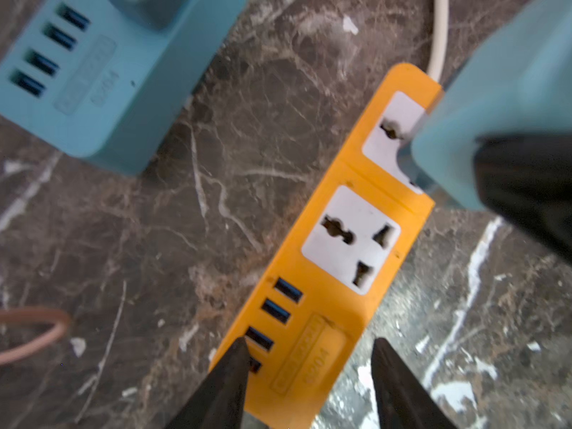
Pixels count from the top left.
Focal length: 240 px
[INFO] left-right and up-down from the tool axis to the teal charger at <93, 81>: 8.9 centimeters to the left and 8.9 centimeters up
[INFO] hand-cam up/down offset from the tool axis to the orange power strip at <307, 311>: 0.7 centimeters up
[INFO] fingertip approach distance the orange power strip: 1.1 centimeters
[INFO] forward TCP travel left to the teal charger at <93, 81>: 4.8 centimeters
